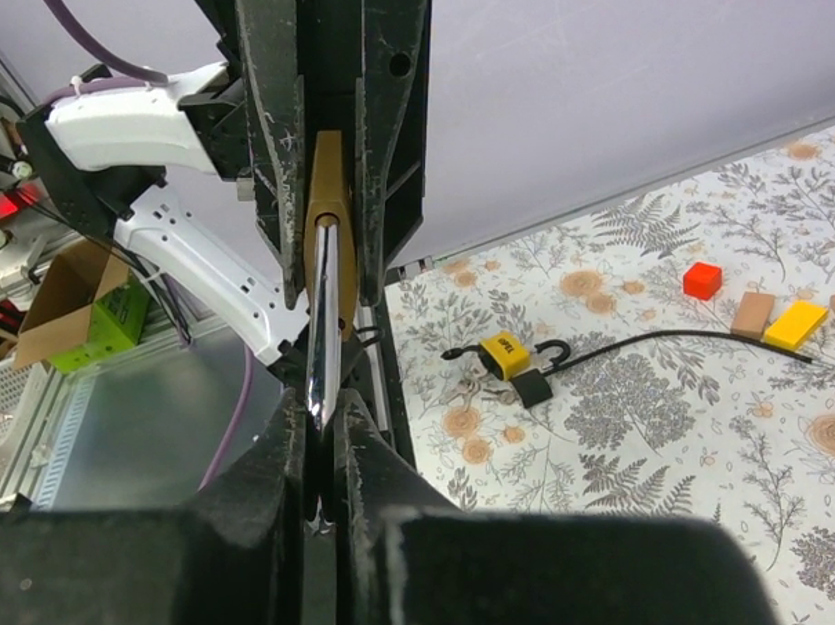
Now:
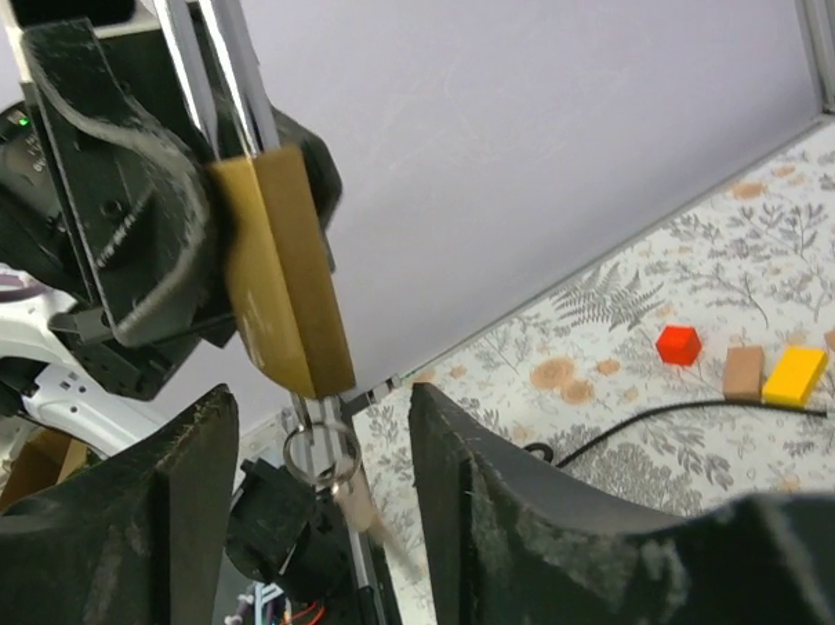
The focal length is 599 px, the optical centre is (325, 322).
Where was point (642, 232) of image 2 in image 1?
[691, 170]
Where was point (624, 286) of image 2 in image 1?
[663, 218]
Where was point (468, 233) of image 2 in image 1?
[530, 137]
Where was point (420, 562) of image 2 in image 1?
[436, 418]
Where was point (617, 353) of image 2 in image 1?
[644, 277]
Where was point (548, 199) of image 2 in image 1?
[613, 119]
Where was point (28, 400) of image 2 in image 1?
[122, 224]
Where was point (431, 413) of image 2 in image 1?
on the gripper
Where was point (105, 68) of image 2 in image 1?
moved
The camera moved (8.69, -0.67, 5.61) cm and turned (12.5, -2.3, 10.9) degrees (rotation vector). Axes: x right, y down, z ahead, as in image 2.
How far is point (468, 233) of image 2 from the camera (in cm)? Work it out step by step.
Match in image 1: (530, 137)
Lens distortion: small
Without the rotation = (530, 137) rotated by (-12.5, 2.3, -10.9) degrees = (521, 235)
Parallax in x = 521 - 468 = 53 px
Pixels from centre = 521 - 325 = 196 px
Depth = (focal length * move right - pixels from centre * move ahead) / parallax = (599 * 8.69 - 196 * 5.61) / 53 = (5205.31 - 1099.56) / 53 = 4105.75 / 53 = 77.5 cm
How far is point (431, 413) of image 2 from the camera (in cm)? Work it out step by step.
Match in image 1: it moves with the camera, so can't triangulate
Depth ~ 12.0 cm
